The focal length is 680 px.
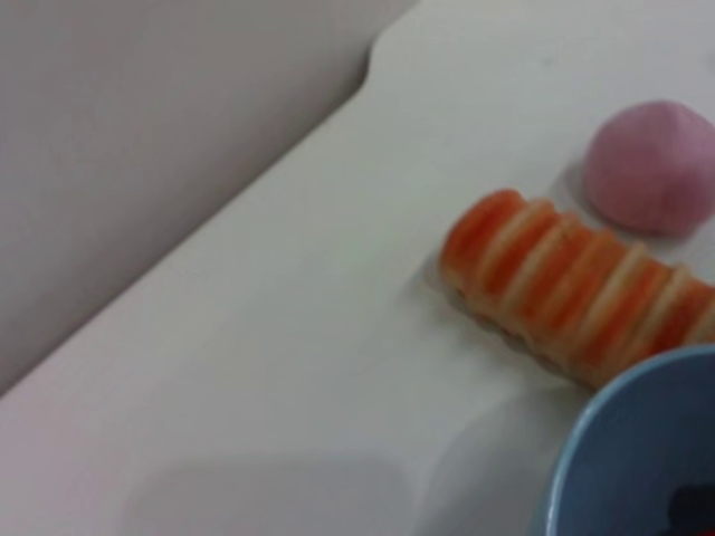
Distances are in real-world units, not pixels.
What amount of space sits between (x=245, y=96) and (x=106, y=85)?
0.087m

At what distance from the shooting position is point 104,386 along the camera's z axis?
0.942 ft

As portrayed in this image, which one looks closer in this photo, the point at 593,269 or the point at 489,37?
the point at 593,269

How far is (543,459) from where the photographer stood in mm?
260

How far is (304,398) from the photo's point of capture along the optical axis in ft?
0.917

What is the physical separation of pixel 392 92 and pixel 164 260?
6.49 inches

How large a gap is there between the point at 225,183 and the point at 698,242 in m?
0.241

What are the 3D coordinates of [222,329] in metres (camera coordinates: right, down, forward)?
(-0.056, 0.026, 0.302)

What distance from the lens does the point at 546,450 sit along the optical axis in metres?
0.262

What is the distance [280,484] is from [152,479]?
0.162ft

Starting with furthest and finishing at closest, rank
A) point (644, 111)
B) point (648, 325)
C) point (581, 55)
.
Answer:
point (581, 55)
point (644, 111)
point (648, 325)

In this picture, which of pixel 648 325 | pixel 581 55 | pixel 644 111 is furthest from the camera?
pixel 581 55

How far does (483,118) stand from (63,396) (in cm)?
25.3

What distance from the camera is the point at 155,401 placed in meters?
0.282

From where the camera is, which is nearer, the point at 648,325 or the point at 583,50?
the point at 648,325

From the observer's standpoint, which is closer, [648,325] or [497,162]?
[648,325]

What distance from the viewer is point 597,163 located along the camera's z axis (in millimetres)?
320

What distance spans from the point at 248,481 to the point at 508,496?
9.7 cm

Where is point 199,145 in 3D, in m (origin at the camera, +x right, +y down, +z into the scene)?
(-0.076, -0.064, 0.346)

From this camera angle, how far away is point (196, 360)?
293mm

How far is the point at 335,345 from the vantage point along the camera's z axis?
0.963 ft

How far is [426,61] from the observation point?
16.15 inches

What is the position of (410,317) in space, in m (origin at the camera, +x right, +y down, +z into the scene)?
(0.027, 0.021, 0.301)
